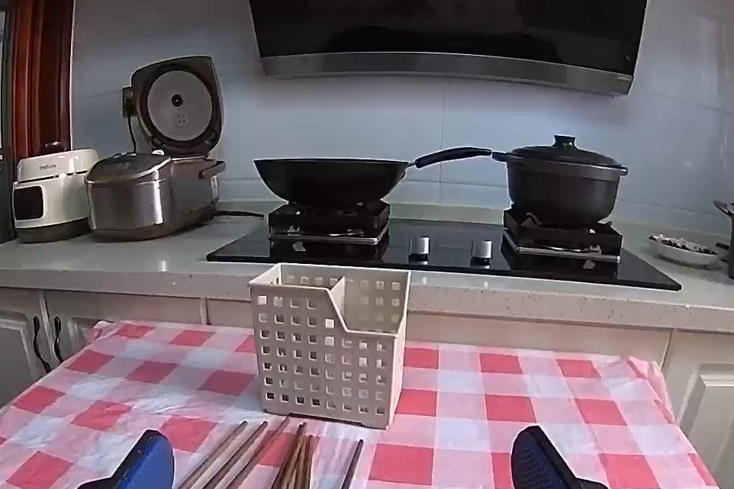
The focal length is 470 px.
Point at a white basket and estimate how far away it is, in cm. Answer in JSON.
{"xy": [329, 326], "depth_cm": 44.4}
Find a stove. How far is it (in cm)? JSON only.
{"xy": [519, 246], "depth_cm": 80.5}
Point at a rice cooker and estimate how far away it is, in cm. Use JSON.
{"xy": [49, 191], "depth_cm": 96.1}
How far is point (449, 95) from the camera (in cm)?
107.2
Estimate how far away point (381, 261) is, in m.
0.740
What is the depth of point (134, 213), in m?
0.922
